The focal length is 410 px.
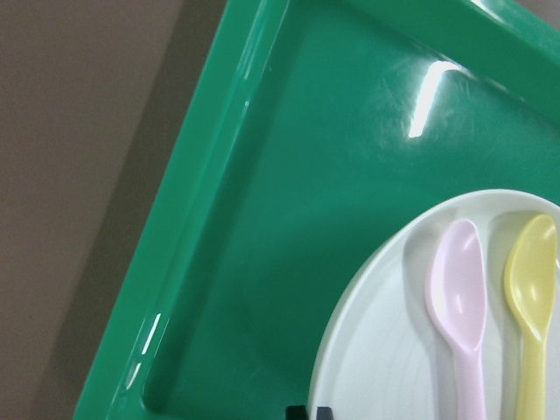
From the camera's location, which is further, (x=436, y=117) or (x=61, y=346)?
(x=436, y=117)

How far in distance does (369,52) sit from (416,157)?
58 millimetres

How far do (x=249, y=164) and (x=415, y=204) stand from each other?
3.53 inches

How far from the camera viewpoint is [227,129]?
0.600 ft

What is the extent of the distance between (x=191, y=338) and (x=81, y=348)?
0.05 meters

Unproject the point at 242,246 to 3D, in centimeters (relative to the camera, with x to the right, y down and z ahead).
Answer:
(-1.8, 1.6, 19.1)

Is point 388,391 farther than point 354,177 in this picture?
No

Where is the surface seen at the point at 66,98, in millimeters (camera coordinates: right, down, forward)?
(-91, -48, 172)

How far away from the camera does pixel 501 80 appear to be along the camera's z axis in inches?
8.52

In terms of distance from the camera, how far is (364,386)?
0.17 metres

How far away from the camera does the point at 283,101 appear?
7.53 inches

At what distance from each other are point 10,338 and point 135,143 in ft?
0.33

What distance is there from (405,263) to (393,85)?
90mm

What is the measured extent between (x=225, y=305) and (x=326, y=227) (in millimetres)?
62

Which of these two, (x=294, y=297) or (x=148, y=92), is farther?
(x=294, y=297)

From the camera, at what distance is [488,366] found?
0.627ft

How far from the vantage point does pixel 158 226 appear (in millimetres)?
166

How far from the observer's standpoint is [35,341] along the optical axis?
177 mm

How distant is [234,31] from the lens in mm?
170

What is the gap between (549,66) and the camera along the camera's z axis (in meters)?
0.20

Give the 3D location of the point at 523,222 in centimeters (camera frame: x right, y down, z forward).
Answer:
(11.4, 0.5, 19.0)
